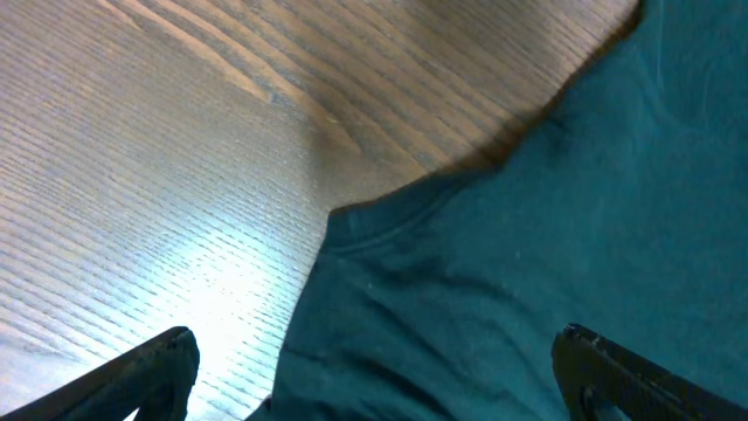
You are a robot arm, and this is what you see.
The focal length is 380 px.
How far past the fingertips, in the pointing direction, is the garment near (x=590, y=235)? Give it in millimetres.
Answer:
151 millimeters.
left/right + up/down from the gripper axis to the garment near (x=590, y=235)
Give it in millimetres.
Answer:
144 millimeters to the right, 54 millimeters down.
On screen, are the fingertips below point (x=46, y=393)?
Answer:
No.
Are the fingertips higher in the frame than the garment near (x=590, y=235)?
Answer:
No.
